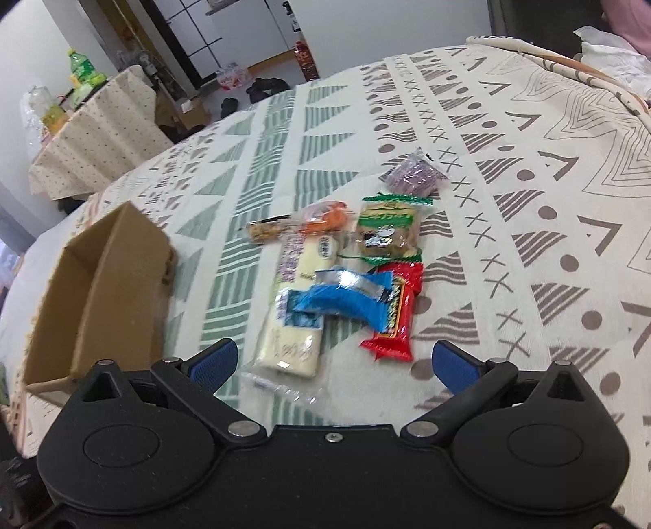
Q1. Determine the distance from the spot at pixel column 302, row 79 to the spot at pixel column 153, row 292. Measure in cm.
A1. 186.5 cm or so.

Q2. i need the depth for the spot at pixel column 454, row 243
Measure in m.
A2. Looks like 0.217 m.

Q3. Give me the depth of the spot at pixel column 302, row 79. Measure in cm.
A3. 166.6 cm from the camera.

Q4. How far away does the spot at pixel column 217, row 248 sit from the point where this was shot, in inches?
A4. Looks like 12.1 in.

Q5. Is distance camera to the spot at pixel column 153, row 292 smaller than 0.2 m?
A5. no

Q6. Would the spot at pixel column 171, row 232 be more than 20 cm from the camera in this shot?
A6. yes

